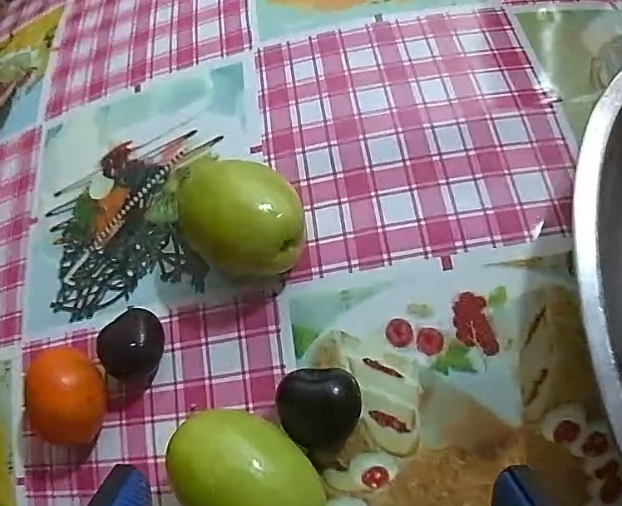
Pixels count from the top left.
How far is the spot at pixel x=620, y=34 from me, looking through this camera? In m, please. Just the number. 0.204
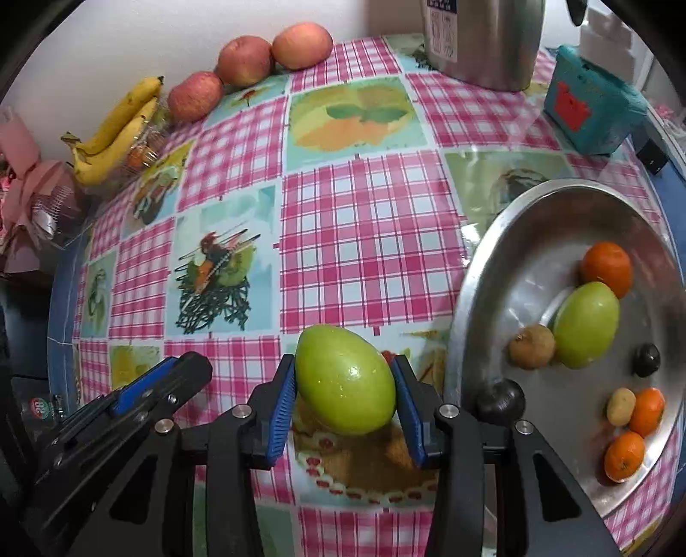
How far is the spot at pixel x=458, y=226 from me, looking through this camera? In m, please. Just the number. 0.153
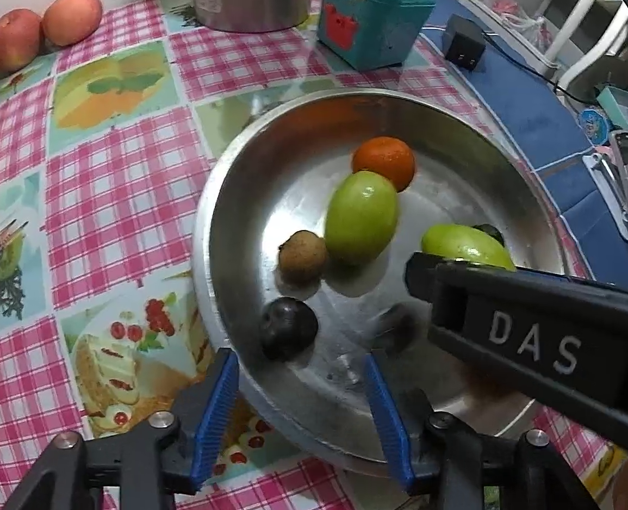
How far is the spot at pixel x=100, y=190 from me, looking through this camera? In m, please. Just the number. 0.189
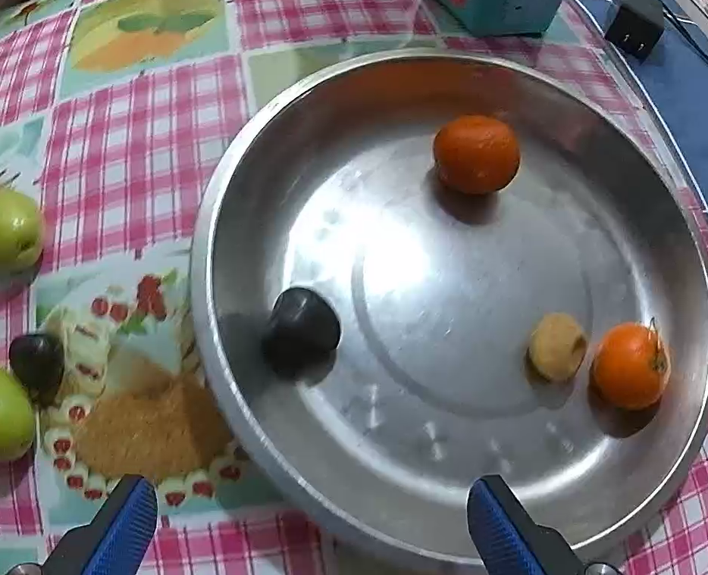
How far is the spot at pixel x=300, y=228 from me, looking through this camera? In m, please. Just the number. 0.207
